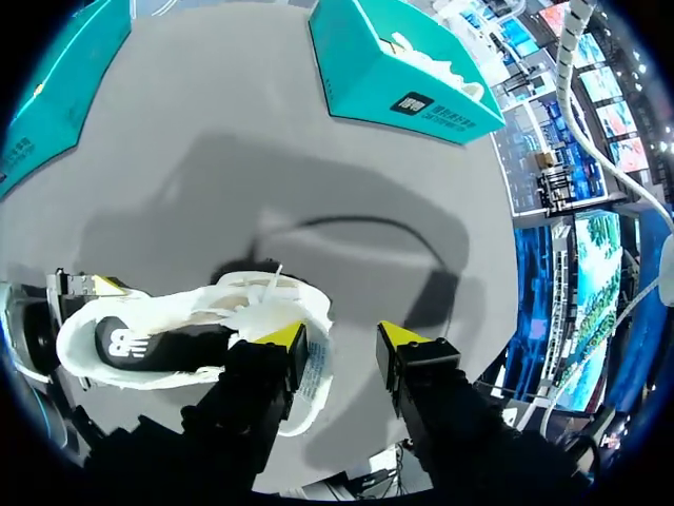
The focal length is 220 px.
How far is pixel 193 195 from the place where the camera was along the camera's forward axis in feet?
0.689

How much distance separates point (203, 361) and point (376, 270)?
25.6cm

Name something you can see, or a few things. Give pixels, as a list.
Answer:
- pale tongue (316, 369)

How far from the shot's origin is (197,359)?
7.39 inches

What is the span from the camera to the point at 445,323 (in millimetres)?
376

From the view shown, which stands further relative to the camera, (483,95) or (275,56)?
(483,95)

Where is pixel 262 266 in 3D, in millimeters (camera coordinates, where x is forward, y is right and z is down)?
(243, -90, 26)

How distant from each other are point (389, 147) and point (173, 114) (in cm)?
33.6

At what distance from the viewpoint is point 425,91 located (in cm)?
24.5

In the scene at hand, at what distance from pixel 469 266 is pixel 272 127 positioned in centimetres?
45.0

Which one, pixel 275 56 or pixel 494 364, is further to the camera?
pixel 494 364

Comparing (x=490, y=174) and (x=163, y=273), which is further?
(x=490, y=174)

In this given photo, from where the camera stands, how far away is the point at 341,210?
295 mm

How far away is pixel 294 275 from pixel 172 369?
196 mm

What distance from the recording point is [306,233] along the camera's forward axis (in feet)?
0.886

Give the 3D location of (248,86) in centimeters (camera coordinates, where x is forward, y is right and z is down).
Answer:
(24.2, -13.4, -22.3)

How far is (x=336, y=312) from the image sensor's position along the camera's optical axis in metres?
0.279

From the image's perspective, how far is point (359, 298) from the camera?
0.972 ft
